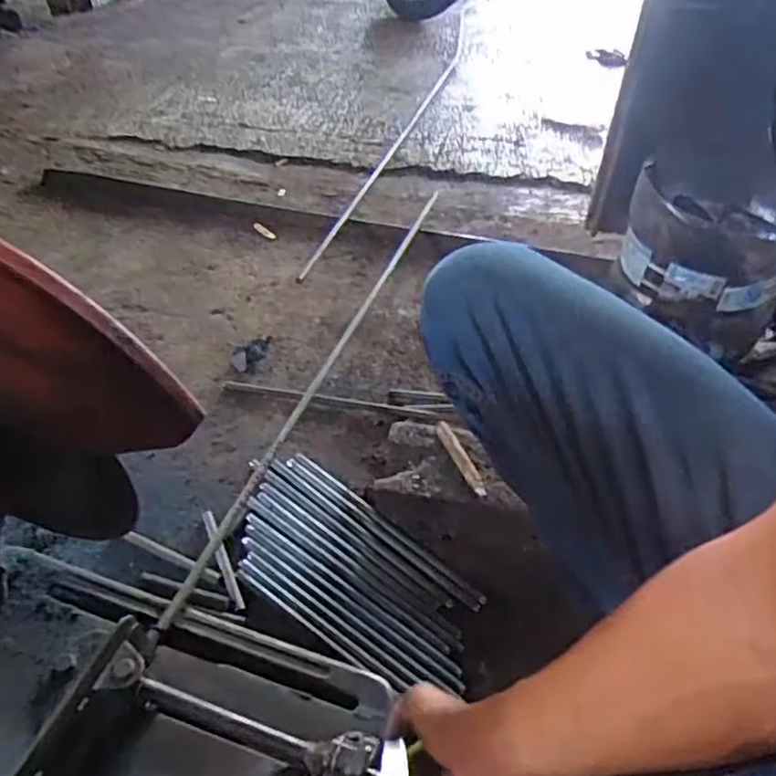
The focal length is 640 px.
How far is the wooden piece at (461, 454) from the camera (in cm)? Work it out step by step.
Edge pixels: (438, 422), (485, 497)
Physical size: about 10.9 cm
Size in the image = sqrt((485 - 438)^2 + (497 - 422)^2) = 89 px
Depth = focal length * physical size / size in the image = 640 * 10.9 / 89 = 78.4 cm
